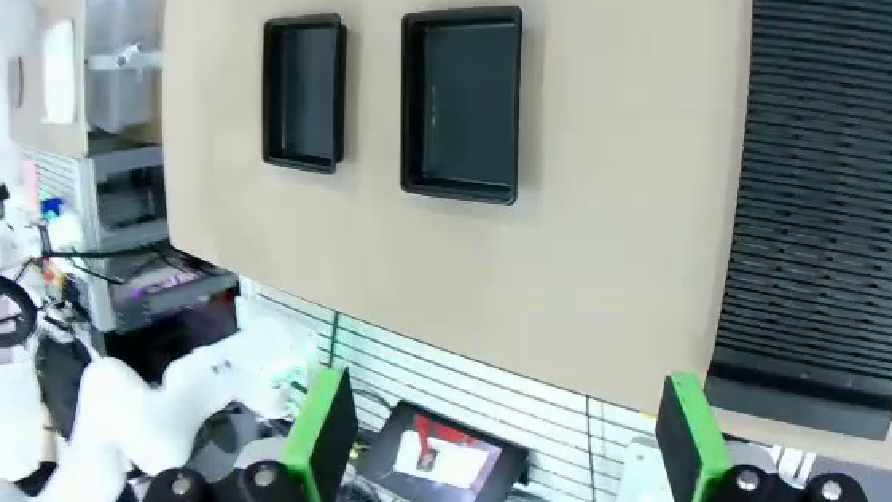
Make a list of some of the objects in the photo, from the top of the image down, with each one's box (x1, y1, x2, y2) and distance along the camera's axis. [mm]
1. black rectangular tray: [401, 6, 522, 204], 577 mm
2. black rectangular tray: [263, 14, 347, 174], 680 mm

